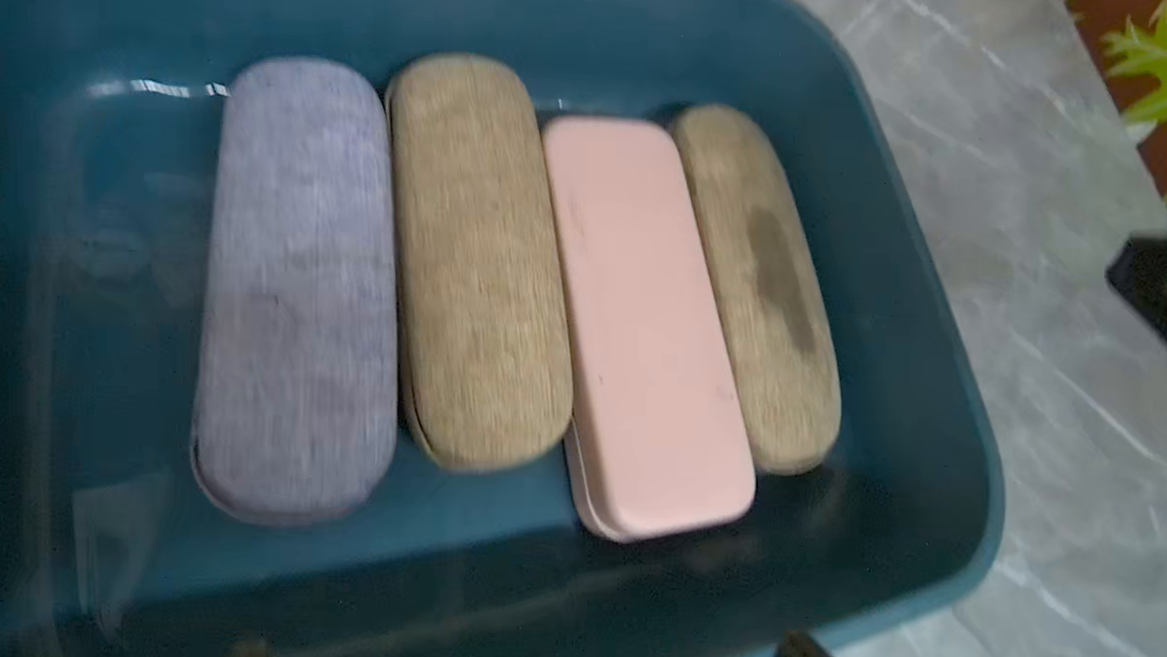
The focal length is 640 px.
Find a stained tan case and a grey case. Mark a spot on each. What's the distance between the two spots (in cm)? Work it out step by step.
Stained tan case: at (763, 275), depth ~ 28.1 cm
Grey case: at (299, 322), depth ~ 20.7 cm
Gap across the image ~ 17.8 cm
Depth gap = 28.1 - 20.7 = 7.4 cm
Distance = sqrt(gap across the image**2 + depth gap**2) = sqrt(17.8**2 + 7.4**2) = 19.3 cm
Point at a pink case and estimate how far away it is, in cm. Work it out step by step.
Pixel: (661, 461)
Opposite edges: (594, 118), (673, 532)
Size in pixels = sqrt((673 - 594)**2 + (532 - 118)**2) = 421 px
Real size ~ 16.3 cm
Depth = focal length * real size / size in pixels = 640 * 16.3 / 421 = 24.8 cm
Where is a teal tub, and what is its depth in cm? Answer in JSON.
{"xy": [20, 581], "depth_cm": 18.8}
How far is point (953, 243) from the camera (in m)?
0.393
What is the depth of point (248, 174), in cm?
22.0
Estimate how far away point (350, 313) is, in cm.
21.4
